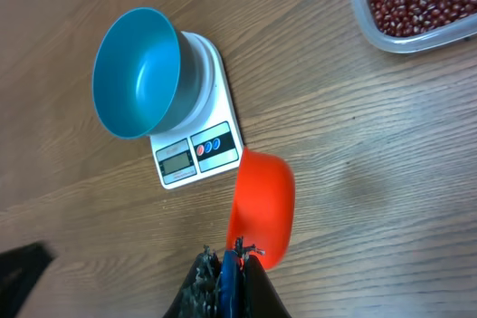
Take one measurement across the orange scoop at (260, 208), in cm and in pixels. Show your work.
Real size ≈ 2.9 cm
Endpoints: (233, 204), (293, 214)
Size in the image = sqrt((293 - 233)^2 + (214 - 204)^2) = 61 px
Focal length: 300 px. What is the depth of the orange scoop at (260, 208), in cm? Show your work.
Distance from the camera = focal length * real size / size in the image = 300 * 2.9 / 61 = 14.3 cm
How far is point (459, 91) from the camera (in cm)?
28.1
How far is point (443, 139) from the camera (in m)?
0.29
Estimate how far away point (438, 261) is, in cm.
28.6
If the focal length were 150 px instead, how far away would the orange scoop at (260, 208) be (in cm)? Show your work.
Distance from the camera = focal length * real size / size in the image = 150 * 2.9 / 61 = 7.1 cm
